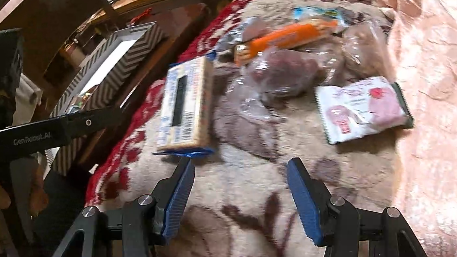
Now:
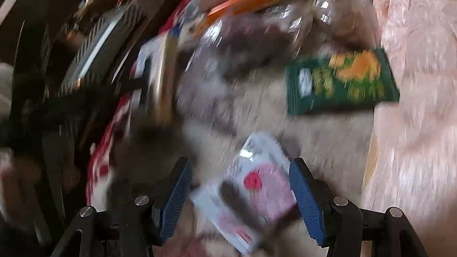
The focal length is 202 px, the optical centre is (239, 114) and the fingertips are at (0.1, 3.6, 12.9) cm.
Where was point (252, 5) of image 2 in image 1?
[293, 41]
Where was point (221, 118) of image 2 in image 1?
[262, 144]
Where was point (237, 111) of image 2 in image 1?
[278, 139]
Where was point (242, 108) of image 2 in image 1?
[285, 135]
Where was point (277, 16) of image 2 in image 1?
[314, 54]
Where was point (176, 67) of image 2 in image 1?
[213, 91]
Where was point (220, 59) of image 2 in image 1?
[263, 87]
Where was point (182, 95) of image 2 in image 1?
[219, 119]
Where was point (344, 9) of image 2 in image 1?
[369, 52]
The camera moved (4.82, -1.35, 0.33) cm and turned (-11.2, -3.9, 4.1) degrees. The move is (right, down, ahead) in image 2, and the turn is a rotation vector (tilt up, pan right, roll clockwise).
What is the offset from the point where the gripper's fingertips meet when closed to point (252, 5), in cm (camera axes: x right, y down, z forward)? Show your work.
In image 1: (293, 41)
Lens distortion: noticeable, but triangulation still works here
With the camera's turn undone = (293, 41) rotated by (11.2, 3.9, -4.1) degrees = (307, -15)
Disparity in x = 307 - 252 = 55 px
Pixels from centre = 307 - 239 = 68 px
Depth = (focal length * move right - pixels from centre * move ahead) / disparity = (202 * 4.82 - 68 * 0.33) / 55 = (973.64 - 22.44) / 55 = 951.2 / 55 = 17.3 cm
Right of the camera ~ 1.3 cm
Down from the camera ~ -10.5 cm
From the fingertips = (right, down, depth) - fingertips = (1.3, -10.5, 17.3) - (0.1, 3.6, 12.9) = (1.2, -14.1, 4.4) cm
Between the fingers? no
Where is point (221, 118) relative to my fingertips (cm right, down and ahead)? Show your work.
In image 1: (262, 144)
Lens distortion: small
With the camera's turn undone = (262, 144) rotated by (11.2, 3.9, -4.1) degrees = (277, 102)
Disparity in x = 277 - 221 = 56 px
Pixels from centre = 277 - 239 = 38 px
Depth = (focal length * move right - pixels from centre * move ahead) / disparity = (202 * 4.82 - 38 * 0.33) / 56 = (973.64 - 12.54) / 56 = 961.1 / 56 = 17.2 cm
Right of the camera = (x - centre x) * depth / focal length = (221 - 239) * 17.2 / 202 = -1.5 cm
Down from the camera = (y - centre y) * depth / focal length = (118 - 114) * 17.2 / 202 = 0.3 cm
From the fingertips = (right, down, depth) - fingertips = (-1.5, 0.3, 17.2) - (0.1, 3.6, 12.9) = (-1.6, -3.3, 4.3) cm
Between the fingers? no
